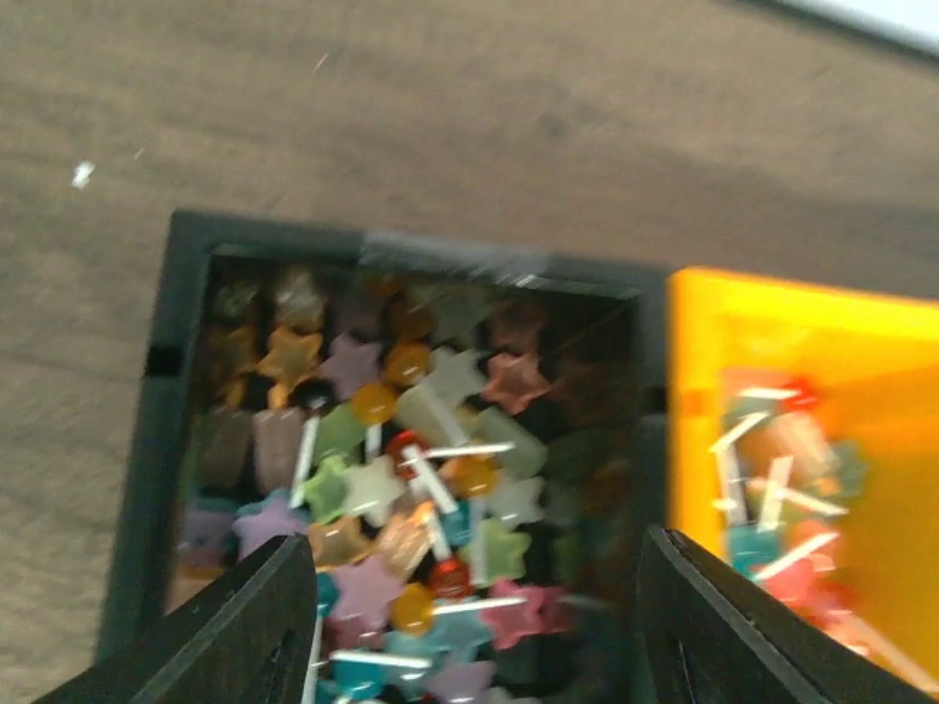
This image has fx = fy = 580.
The orange box located at <881, 380> is positioned to the gripper's right.
The forward distance from the fingertips along the gripper's pointing direction to the candies located at <426, 470> is 3.5 inches.
Relative to the jaws, the side-to-side position of the black box located at <147, 470> is 2.8 inches to the left.
